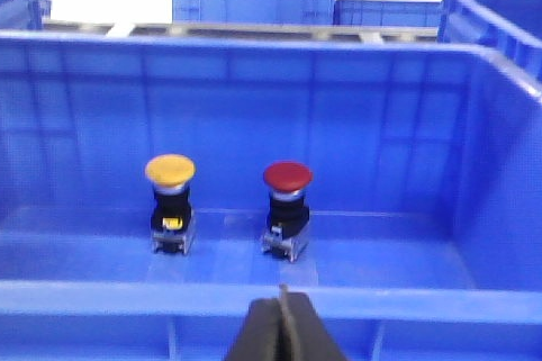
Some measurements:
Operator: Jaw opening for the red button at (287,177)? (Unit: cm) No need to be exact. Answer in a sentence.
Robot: The red button at (287,177) is roughly 4cm across.
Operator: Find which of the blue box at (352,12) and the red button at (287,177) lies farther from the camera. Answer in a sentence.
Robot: Of the blue box at (352,12) and the red button at (287,177), the one with the larger depth is the blue box.
